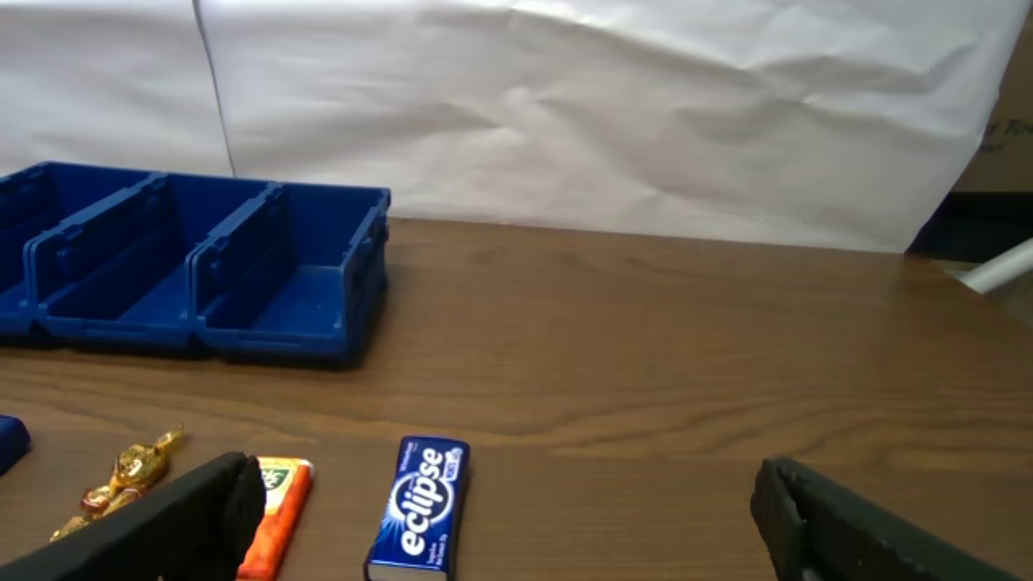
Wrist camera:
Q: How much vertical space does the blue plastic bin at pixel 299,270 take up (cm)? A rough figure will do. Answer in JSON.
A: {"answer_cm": 8}
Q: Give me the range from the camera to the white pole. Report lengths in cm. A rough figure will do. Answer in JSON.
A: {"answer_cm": 61}
